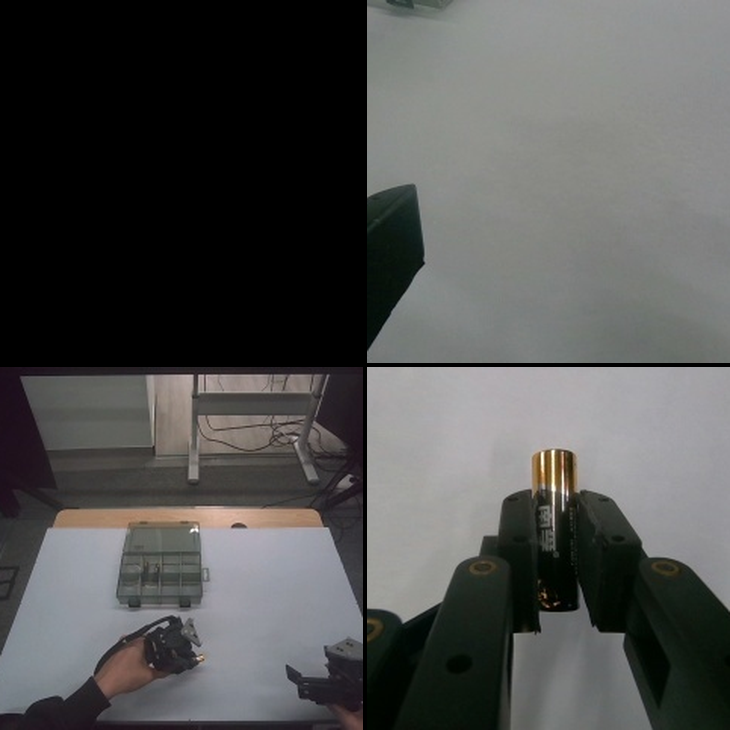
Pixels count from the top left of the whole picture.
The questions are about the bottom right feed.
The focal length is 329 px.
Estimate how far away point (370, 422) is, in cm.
13.8
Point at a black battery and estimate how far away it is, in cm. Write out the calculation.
Position in the image: (555, 529)
Edges: (554, 449), (554, 611)
Size in pixels = 611 − 449 = 162 px
Actual size ≈ 5.4 cm
Depth = focal length × actual size / size in pixels = 329 × 5.4 / 162 = 11.0 cm
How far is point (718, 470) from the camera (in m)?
0.142
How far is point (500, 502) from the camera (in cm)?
13.6
